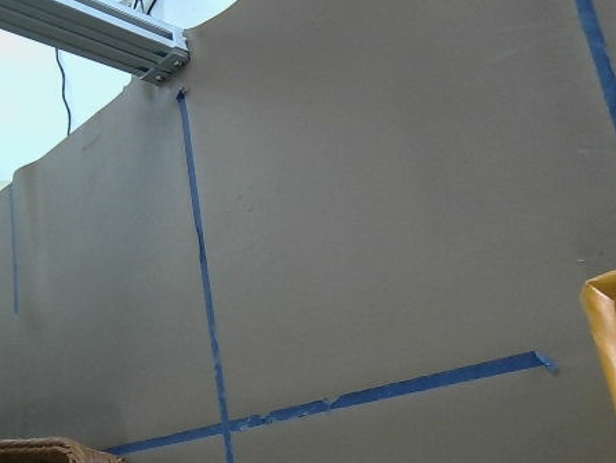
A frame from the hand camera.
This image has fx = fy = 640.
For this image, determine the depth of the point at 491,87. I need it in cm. 44.4 cm
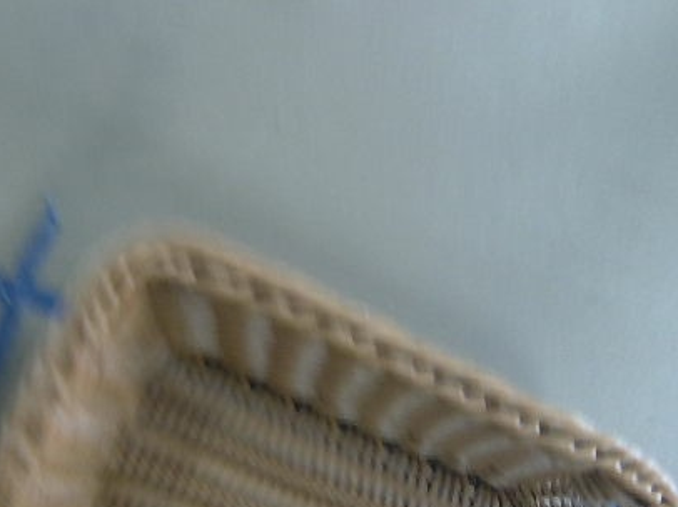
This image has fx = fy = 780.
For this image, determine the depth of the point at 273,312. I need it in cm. 27.5 cm
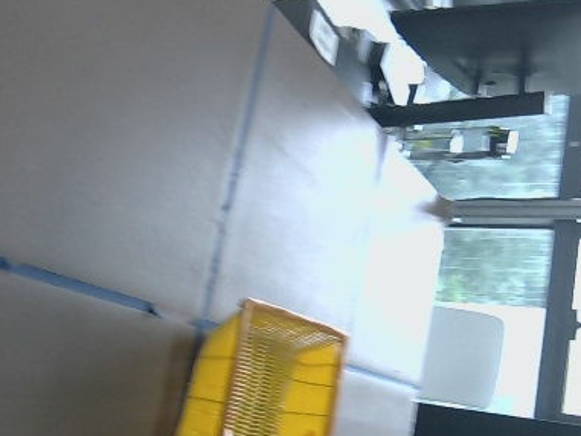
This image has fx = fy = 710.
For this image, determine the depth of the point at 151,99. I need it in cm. 61.2 cm
